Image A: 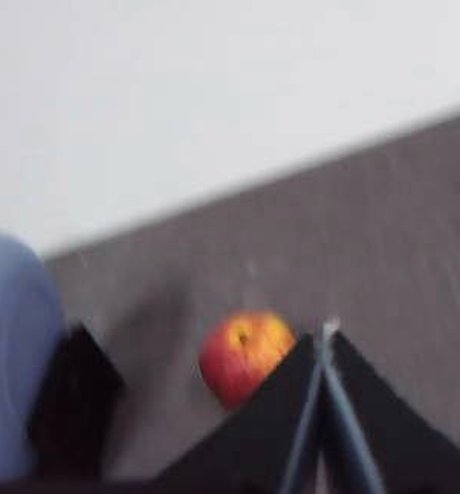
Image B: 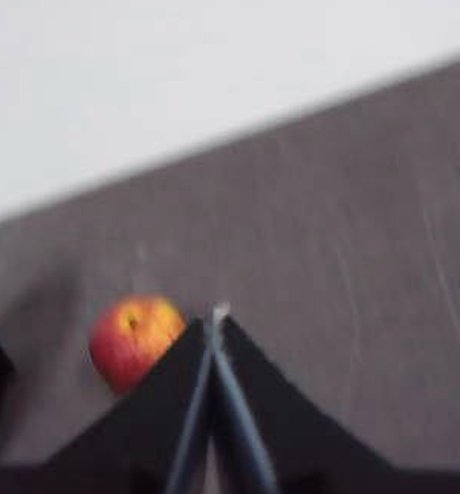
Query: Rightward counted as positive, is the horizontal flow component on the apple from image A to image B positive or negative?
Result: negative
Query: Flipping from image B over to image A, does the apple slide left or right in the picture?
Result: right
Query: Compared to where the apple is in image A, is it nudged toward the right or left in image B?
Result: left
